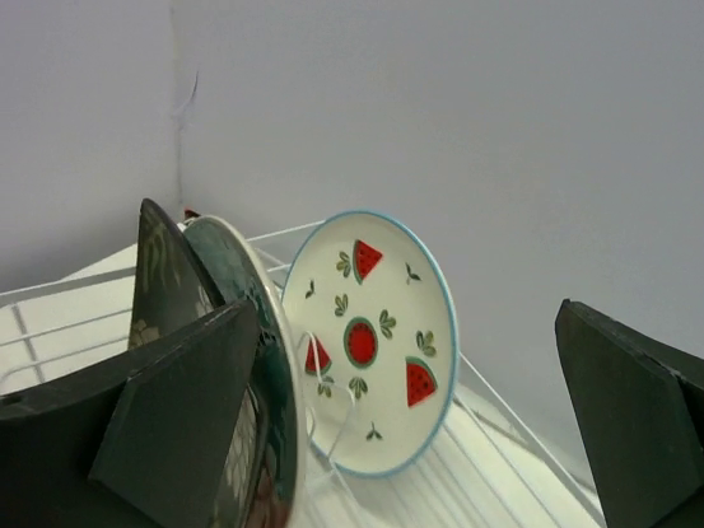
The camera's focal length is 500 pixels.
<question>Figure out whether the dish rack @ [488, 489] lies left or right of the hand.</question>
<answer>Right</answer>
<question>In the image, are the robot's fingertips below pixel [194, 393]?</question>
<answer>No</answer>
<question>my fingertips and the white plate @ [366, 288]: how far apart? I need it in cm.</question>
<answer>25.8 centimetres</answer>
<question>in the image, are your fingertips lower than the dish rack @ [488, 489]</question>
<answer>No</answer>
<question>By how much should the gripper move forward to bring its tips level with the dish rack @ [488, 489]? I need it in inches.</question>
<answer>1.6 inches</answer>
